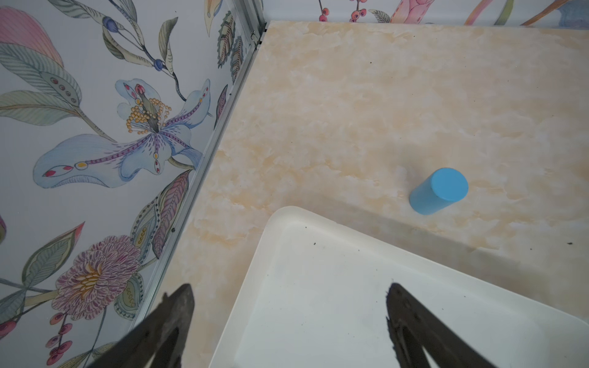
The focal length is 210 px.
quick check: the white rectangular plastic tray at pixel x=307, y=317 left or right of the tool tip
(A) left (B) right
B
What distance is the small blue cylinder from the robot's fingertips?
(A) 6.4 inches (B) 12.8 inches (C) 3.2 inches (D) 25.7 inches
A
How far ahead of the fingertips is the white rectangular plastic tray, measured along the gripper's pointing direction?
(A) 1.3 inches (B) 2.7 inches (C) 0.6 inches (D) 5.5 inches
B
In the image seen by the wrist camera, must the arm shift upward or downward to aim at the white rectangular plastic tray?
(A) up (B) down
B
